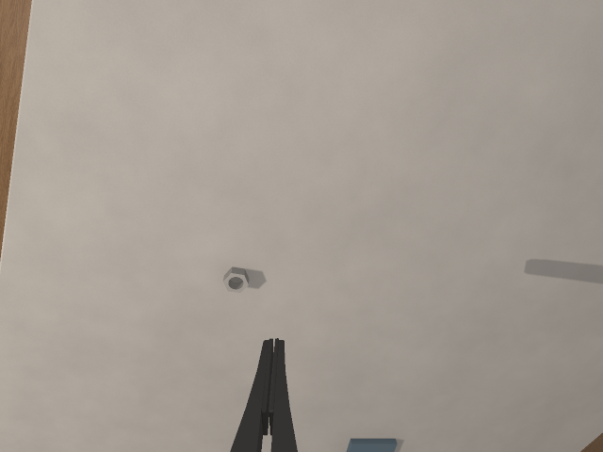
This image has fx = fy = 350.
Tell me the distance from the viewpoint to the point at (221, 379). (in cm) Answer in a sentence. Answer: The depth of the point at (221, 379) is 30.2 centimetres.
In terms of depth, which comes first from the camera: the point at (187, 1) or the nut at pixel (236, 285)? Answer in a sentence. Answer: The nearer to the camera, of the point at (187, 1) and the nut at pixel (236, 285), is the point at (187, 1).
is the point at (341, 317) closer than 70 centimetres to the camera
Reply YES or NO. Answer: YES
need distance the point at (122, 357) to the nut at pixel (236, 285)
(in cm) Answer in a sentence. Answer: The point at (122, 357) and the nut at pixel (236, 285) are 11.8 centimetres apart.
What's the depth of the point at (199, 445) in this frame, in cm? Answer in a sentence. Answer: In camera coordinates, the point at (199, 445) has a depth of 33.9 centimetres.
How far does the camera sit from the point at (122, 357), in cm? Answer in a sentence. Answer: The z-distance from the camera to the point at (122, 357) is 28.2 centimetres.
